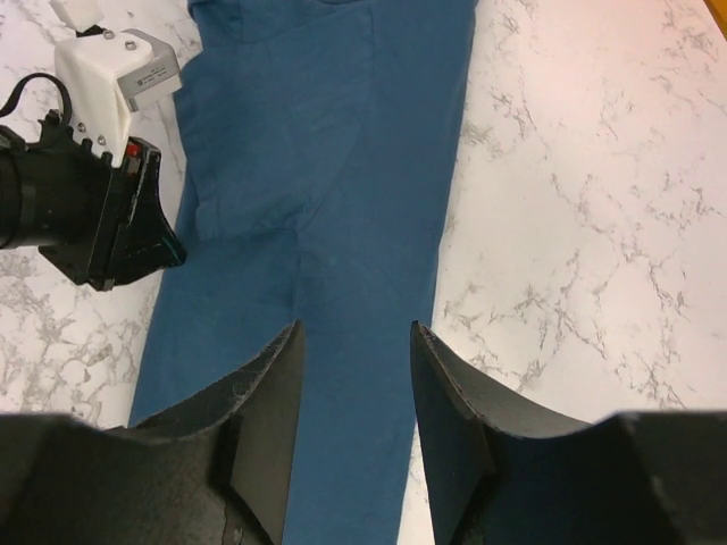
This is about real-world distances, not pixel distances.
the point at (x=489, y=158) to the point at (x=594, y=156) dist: 9.4 centimetres
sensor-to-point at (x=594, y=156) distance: 39.3 centimetres
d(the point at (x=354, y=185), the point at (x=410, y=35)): 15.4 centimetres
